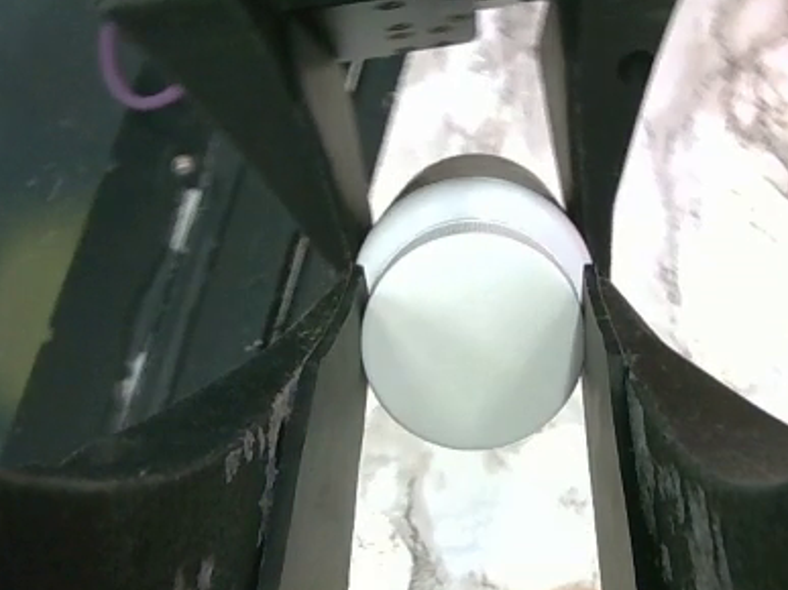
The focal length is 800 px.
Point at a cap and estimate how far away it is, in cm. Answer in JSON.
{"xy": [469, 334], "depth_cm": 13.4}
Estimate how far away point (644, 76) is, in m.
0.159
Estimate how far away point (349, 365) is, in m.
0.101
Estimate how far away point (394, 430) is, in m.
0.402
